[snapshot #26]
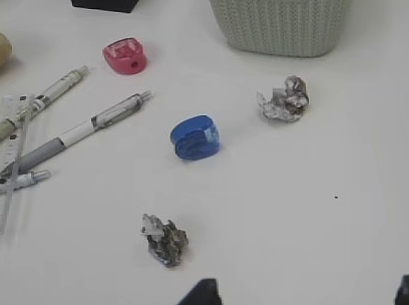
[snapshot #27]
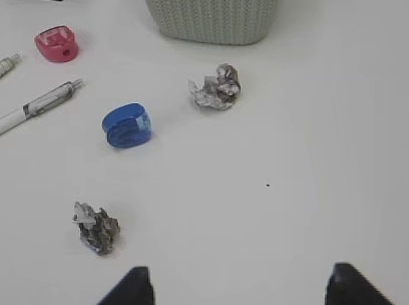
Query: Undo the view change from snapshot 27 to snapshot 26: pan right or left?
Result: right
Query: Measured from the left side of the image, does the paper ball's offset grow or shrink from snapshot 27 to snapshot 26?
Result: grow
